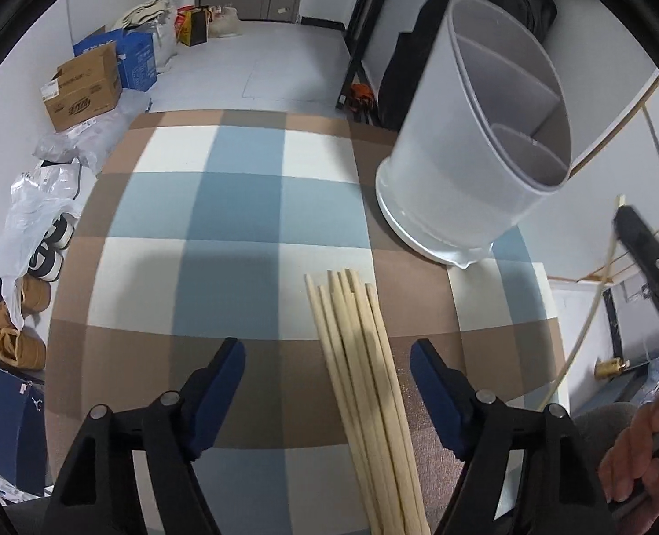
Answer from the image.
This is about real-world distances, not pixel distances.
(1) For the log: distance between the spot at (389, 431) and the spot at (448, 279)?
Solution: Around 0.118 meters.
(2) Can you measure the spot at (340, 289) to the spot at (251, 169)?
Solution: Around 0.113 meters.
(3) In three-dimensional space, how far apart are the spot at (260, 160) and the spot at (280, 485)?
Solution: Around 0.222 meters.
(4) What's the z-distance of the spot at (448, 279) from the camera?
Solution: Around 0.192 meters.
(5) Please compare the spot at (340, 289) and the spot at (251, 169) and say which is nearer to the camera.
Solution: The spot at (340, 289).
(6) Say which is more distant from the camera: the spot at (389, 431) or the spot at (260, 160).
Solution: The spot at (260, 160).
